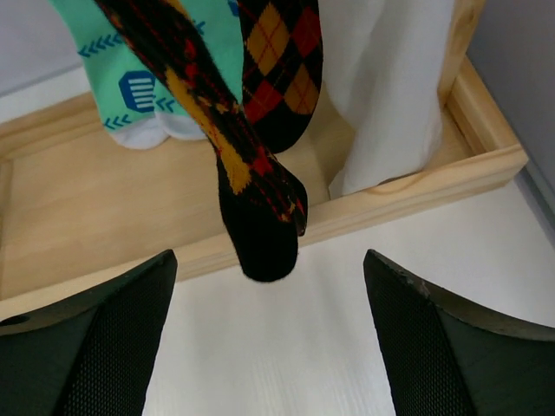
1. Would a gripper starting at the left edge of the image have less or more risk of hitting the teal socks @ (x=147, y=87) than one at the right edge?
more
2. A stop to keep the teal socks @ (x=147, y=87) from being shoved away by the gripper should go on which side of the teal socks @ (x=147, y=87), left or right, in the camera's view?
left
